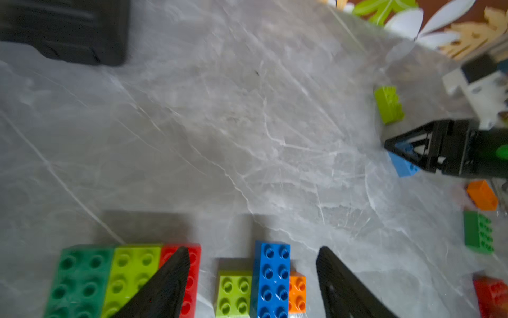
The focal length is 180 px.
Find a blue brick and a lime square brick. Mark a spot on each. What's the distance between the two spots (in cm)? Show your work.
Blue brick: pixel (270, 273), depth ~ 16.7 cm
Lime square brick: pixel (235, 282), depth ~ 17.3 cm
Gap in the image plane ~ 3.6 cm
Depth gap = 17.3 - 16.7 = 0.6 cm
Total distance = sqrt(gap in the image plane**2 + depth gap**2) = sqrt(3.6**2 + 0.6**2) = 3.6 cm
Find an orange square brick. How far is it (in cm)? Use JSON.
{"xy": [297, 278], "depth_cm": 19.4}
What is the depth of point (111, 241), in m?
0.164
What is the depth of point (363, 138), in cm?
30.7
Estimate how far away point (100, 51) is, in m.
0.173
